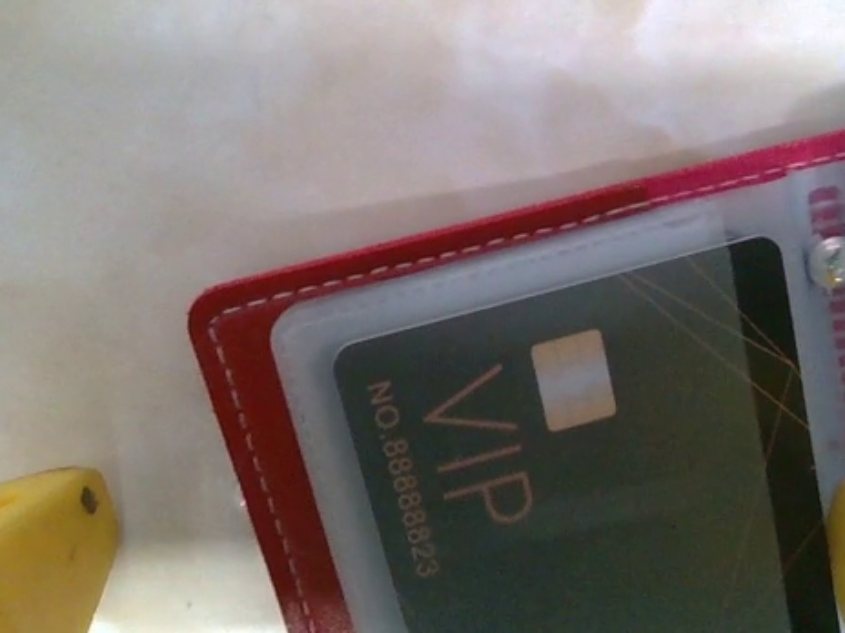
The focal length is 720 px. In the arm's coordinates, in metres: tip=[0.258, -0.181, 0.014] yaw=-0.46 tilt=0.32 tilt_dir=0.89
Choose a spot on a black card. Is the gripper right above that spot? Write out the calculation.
Black card: at (585, 453)
Going straight down, the gripper lands at: (467, 511)
Offset right in the image: about 0.013 m
Offset up in the image: about 0.012 m
Image right, in the arm's axes = (cos(yaw), sin(yaw)) = (cos(-0.46), sin(-0.46)) = (0.896, -0.444)
Image up, in the arm's axes = (-sin(yaw), cos(yaw)) = (0.444, 0.896)
Move = offset right * image right + offset up * image up = 0.013 * (0.896, -0.444) + 0.012 * (0.444, 0.896) = (0.017, 0.005) m
New position = tip + move = (0.258, -0.181) + (0.017, 0.005) = (0.275, -0.176) m
Distance to move = sqrt(0.017^2 + 0.005^2) = 0.018 m
Lined up (within 0.02 m)? 0.018 < 0.02, so yes
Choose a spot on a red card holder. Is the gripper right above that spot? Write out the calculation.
Red card holder: at (237, 315)
Going straight down, the gripper lands at: (467, 511)
Offset right in the image: about -0.026 m
Offset up in the image: about 0.028 m
Image right, in the arm's axes = (cos(yaw), sin(yaw)) = (cos(-0.46), sin(-0.46)) = (0.896, -0.444)
Image up, in the arm's axes = (-sin(yaw), cos(yaw)) = (0.444, 0.896)
Move = offset right * image right + offset up * image up = -0.026 * (0.896, -0.444) + 0.028 * (0.444, 0.896) = (-0.011, 0.037) m
New position = tip + move = (0.258, -0.181) + (-0.011, 0.037) = (0.247, -0.144) m
Distance to move = sqrt((-0.011)^2 + 0.037^2) = 0.039 m
Lined up (within 0.02 m)? 0.039 >= 0.02, so no
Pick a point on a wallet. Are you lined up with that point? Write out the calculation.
Wallet: at (543, 439)
Going straight down, the gripper lands at: (467, 511)
Offset right in the image: about 0.009 m
Offset up in the image: about 0.014 m
Image right, in the arm's axes = (cos(yaw), sin(yaw)) = (cos(-0.46), sin(-0.46)) = (0.896, -0.444)
Image up, in the arm's axes = (-sin(yaw), cos(yaw)) = (0.444, 0.896)
Move = offset right * image right + offset up * image up = 0.009 * (0.896, -0.444) + 0.014 * (0.444, 0.896) = (0.014, 0.009) m
New position = tip + move = (0.258, -0.181) + (0.014, 0.009) = (0.272, -0.172) m
Distance to move = sqrt(0.014^2 + 0.009^2) = 0.017 m
Lined up (within 0.02 m)? 0.017 < 0.02, so yes
